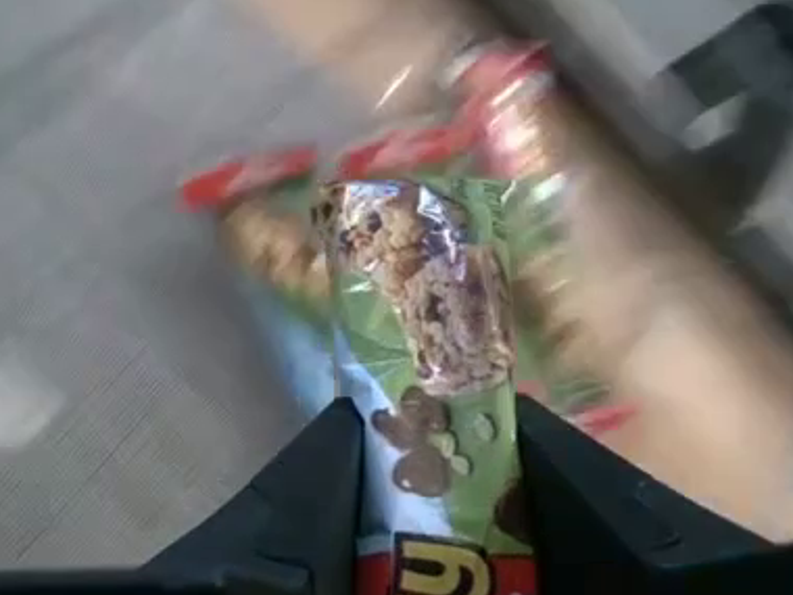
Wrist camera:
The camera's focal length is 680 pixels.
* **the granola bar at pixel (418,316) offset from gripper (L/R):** Left by 3 mm
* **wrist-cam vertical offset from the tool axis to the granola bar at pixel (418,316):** Up by 22 mm
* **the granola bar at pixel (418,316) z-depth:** 91 mm
